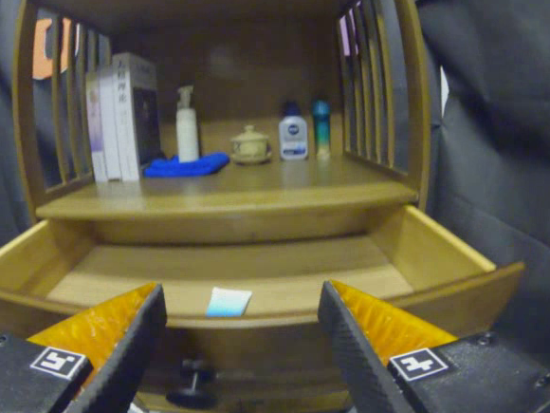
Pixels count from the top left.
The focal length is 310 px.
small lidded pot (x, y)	(249,144)
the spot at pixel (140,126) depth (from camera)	52.5 cm
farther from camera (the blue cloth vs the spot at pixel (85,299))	The blue cloth
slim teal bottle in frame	Yes
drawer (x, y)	(441,248)
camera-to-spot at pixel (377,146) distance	48.5 cm
